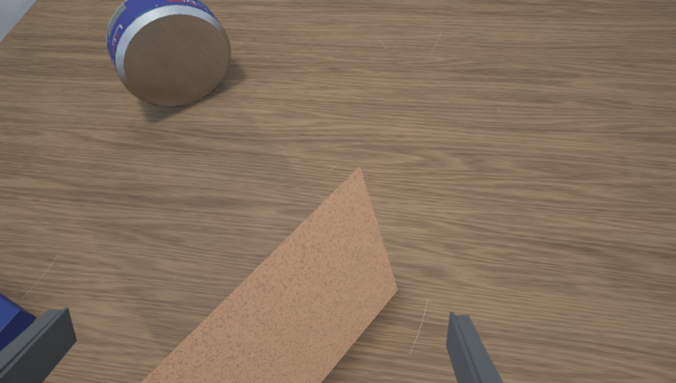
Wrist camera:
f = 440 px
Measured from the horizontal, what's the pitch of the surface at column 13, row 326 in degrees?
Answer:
About 90 degrees
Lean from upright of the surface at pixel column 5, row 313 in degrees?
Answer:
About 90 degrees
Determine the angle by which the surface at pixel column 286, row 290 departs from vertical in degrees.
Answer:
About 12 degrees
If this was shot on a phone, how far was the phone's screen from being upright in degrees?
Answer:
About 56 degrees
